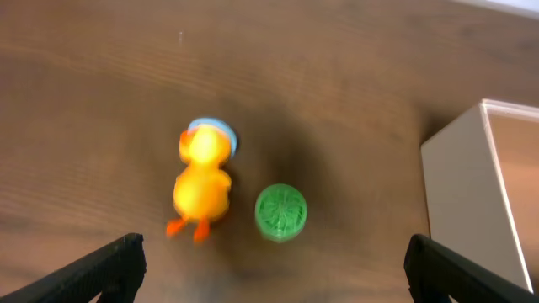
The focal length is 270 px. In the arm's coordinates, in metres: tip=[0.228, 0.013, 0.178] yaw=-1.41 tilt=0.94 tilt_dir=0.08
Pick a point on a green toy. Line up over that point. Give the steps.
Green toy: pixel (281, 205)
Going straight down, the gripper lands at: (246, 276)
Offset right in the picture: about 0.029 m
Offset up in the picture: about 0.063 m
Picture right, in the arm's axes = (cos(yaw), sin(yaw)) = (cos(-1.41), sin(-1.41)) = (0.160, -0.987)
Picture up, in the arm's axes = (-sin(yaw), cos(yaw)) = (0.987, 0.160)
Move = offset right * picture right + offset up * picture up = 0.029 * (0.160, -0.987) + 0.063 * (0.987, 0.160) = (0.067, -0.019) m
New position = tip + move = (0.228, 0.013) + (0.067, -0.019) = (0.295, -0.006) m
Distance to move = sqrt(0.067^2 + (-0.019)^2) = 0.070 m
Lined up before the move (within 0.02 m)? 0.070 >= 0.02, so no
